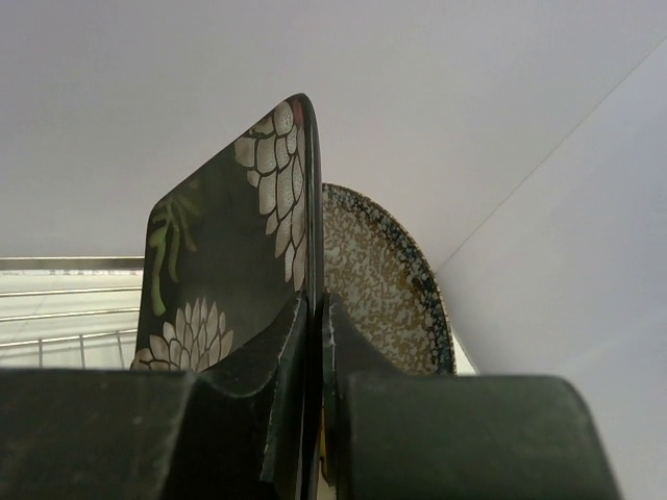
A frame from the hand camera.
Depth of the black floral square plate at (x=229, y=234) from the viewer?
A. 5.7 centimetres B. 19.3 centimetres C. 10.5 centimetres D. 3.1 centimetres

B.

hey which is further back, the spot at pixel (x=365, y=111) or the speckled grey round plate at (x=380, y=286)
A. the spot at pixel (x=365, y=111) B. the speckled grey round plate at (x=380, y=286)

A.

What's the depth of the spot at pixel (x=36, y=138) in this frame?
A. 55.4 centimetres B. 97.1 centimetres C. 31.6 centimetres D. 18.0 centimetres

C.

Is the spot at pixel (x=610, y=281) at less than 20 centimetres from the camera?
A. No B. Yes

A.

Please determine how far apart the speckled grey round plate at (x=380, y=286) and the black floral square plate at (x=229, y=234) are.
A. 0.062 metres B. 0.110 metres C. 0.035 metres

B.

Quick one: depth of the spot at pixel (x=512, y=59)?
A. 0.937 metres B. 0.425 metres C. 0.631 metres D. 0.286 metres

B.

